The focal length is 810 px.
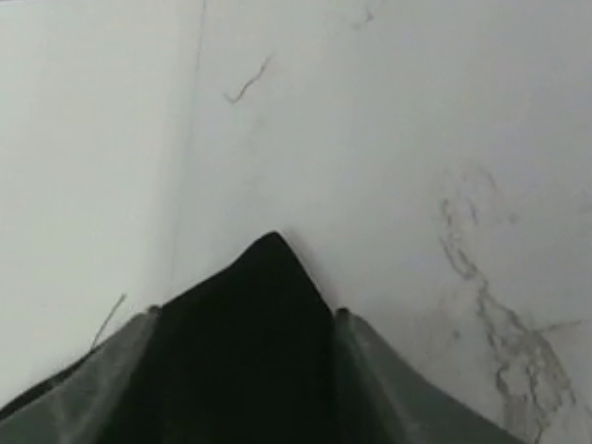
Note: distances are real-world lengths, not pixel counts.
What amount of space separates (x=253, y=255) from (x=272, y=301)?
0.011 metres

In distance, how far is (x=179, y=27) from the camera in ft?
0.606

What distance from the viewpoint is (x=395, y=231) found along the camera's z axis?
158 mm

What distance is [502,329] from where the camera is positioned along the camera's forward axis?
0.148 metres

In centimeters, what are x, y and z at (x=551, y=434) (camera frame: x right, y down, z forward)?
(4.4, 3.7, 14.2)

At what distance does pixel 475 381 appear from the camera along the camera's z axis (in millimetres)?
148

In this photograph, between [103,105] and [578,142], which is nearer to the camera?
[578,142]

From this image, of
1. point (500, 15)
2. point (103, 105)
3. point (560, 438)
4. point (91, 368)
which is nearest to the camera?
point (91, 368)

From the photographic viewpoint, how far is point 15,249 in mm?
185

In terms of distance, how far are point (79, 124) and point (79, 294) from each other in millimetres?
41

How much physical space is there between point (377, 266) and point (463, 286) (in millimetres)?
17

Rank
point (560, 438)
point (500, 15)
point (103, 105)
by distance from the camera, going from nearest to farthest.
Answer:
point (560, 438) < point (500, 15) < point (103, 105)

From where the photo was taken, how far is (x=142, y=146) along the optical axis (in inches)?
7.11

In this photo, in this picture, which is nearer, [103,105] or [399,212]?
[399,212]

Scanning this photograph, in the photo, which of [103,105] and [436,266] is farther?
[103,105]

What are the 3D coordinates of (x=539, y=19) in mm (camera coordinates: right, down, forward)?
(47, -40, 159)

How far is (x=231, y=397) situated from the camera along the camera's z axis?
15.7 cm

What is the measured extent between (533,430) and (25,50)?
146 millimetres

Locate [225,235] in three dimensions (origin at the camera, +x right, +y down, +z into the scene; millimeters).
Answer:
(-15, 3, 170)

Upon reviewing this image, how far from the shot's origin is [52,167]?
0.614 feet

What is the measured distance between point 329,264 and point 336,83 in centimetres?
3.8

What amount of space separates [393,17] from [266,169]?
0.135 ft

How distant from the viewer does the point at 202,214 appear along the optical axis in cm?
17.2
